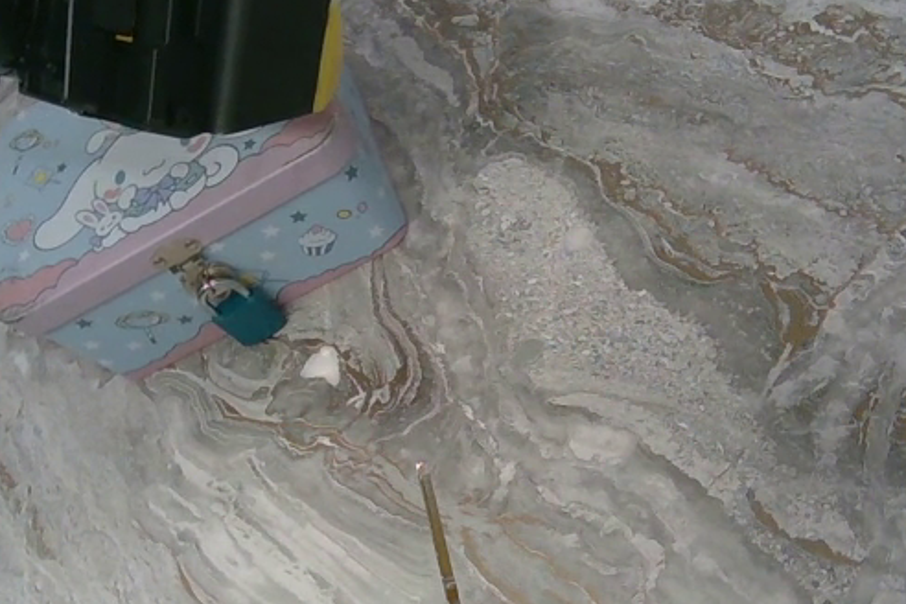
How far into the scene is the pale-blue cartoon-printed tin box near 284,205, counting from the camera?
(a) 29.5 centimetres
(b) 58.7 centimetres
a
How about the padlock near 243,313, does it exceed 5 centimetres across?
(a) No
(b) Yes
a
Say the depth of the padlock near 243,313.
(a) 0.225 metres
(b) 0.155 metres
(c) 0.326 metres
c
